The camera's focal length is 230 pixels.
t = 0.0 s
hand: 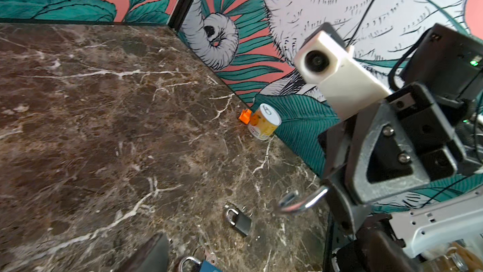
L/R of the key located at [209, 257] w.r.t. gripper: left
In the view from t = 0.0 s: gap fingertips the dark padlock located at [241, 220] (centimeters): 34.0
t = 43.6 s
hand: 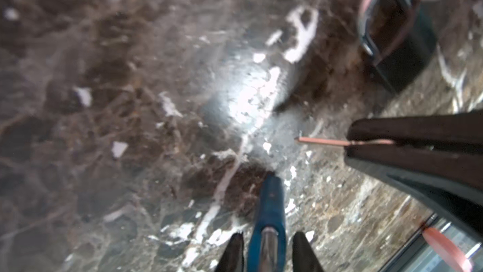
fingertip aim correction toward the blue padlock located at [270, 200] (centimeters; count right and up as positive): (0.3, 1.5)
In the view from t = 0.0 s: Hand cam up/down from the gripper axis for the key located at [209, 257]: down
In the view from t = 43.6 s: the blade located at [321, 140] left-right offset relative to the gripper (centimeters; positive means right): 2.8
